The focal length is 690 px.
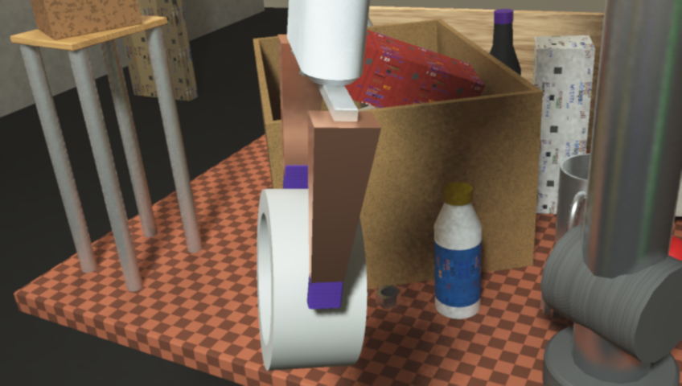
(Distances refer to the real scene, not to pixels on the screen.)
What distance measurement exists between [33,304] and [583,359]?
648mm

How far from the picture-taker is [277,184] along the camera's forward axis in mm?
743

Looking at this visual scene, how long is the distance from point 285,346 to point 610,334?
12.75 inches

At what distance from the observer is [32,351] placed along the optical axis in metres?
1.955

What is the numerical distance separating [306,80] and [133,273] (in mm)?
526

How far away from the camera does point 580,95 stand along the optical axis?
34.27 inches

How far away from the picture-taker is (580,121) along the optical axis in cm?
88.5

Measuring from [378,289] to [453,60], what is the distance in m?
0.322

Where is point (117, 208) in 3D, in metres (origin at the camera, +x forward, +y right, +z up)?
(0.802, -0.260, -0.018)

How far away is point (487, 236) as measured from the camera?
81.1cm

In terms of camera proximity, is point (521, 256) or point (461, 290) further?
point (521, 256)

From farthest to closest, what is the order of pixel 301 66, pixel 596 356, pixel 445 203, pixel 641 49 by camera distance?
pixel 445 203 → pixel 596 356 → pixel 641 49 → pixel 301 66

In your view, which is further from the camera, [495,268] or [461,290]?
[495,268]

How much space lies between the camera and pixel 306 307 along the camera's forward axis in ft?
1.147

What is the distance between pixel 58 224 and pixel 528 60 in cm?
196.3

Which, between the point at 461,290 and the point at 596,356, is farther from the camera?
the point at 461,290

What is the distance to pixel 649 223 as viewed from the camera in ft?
1.735

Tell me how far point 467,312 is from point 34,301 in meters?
0.529

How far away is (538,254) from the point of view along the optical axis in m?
0.860

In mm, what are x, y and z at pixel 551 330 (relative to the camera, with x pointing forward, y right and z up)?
(724, 221, -144)

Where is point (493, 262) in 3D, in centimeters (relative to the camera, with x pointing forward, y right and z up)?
(82.8, 18.3, -8.4)

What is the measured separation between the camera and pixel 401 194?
2.528ft

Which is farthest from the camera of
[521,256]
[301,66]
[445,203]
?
[521,256]
